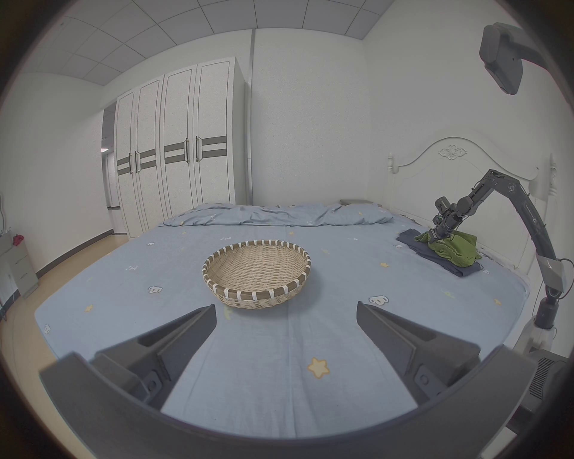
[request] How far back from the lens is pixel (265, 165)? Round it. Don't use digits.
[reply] one hundred seventy-nine centimetres
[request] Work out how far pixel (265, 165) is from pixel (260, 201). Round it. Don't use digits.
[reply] forty-five centimetres
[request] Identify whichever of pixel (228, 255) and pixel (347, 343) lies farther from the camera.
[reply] pixel (228, 255)
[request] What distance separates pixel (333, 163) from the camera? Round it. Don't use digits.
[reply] one hundred eighty-two centimetres
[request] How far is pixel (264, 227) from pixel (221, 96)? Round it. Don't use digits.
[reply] one hundred twenty-eight centimetres
